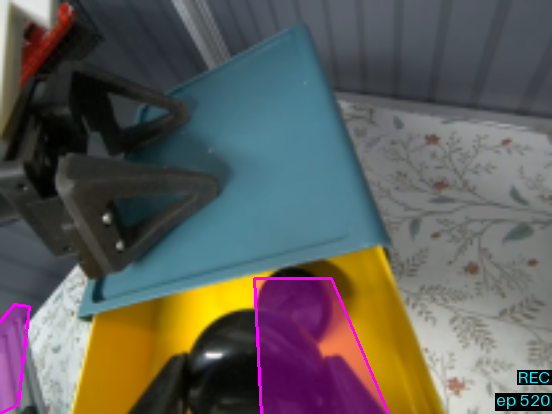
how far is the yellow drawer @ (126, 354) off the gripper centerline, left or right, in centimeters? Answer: Left 9.6 centimeters.
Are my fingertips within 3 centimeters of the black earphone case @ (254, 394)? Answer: Yes.
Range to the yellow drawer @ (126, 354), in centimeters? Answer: 18.2 centimeters.
